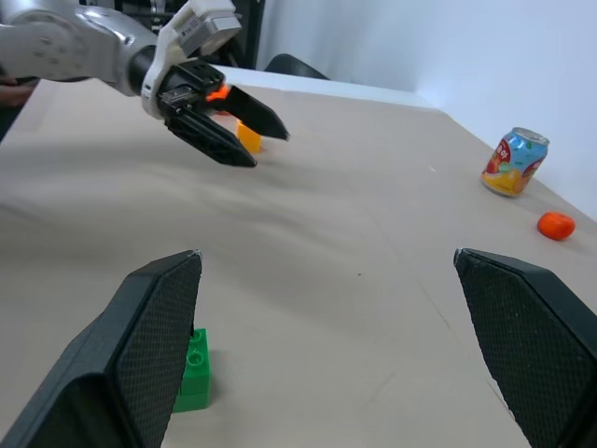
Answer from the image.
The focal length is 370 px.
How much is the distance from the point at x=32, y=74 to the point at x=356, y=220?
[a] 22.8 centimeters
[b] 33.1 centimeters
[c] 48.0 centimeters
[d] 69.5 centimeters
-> [b]
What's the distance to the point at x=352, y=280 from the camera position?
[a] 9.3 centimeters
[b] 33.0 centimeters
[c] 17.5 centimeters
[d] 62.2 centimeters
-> [b]
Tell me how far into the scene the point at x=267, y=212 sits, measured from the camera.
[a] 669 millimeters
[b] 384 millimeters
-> [b]
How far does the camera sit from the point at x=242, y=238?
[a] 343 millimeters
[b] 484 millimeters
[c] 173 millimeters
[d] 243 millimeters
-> [a]
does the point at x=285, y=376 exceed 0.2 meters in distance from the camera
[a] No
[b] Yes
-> [b]
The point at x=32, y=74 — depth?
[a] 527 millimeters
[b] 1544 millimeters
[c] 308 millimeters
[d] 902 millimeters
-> [c]
